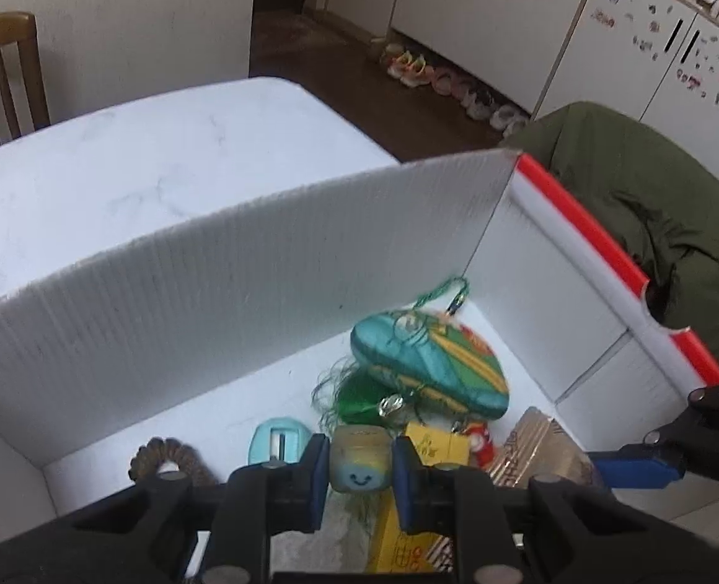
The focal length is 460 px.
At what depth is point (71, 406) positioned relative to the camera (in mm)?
166

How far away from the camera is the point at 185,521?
8.2 cm

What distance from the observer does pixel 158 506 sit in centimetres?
7.7

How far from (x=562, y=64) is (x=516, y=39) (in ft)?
0.790

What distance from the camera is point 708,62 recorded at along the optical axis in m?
1.071

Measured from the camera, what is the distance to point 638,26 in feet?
4.026

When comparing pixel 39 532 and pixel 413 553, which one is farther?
pixel 413 553

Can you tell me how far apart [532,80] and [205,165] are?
180.2 cm

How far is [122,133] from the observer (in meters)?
0.352

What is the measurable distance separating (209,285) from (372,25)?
2.643 m

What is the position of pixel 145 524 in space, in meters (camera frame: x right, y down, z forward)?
(-0.039, 0.041, 0.069)

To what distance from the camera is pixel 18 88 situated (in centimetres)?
68.9

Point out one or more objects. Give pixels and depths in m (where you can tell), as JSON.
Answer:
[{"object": "foil bag", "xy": [541, 451], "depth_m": 0.172}, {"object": "brown braided ring", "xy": [162, 456]}, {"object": "light blue clip", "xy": [277, 444], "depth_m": 0.195}]

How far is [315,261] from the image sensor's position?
20.0 cm

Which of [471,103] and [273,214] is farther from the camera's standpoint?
[471,103]

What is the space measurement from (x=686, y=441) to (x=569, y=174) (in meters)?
0.520

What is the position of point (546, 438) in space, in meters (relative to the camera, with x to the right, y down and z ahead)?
(0.080, 0.061, 0.177)

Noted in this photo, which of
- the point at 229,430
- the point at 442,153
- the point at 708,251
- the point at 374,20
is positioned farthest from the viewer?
the point at 374,20
